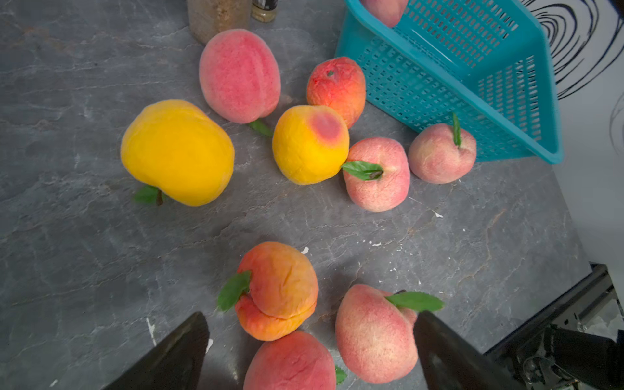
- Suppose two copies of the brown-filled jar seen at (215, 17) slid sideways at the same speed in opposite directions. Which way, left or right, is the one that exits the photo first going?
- left
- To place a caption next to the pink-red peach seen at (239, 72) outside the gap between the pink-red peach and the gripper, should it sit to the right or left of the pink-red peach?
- left
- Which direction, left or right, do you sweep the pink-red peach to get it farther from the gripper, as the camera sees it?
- left
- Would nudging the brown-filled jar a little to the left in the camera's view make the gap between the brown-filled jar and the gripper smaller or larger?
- larger
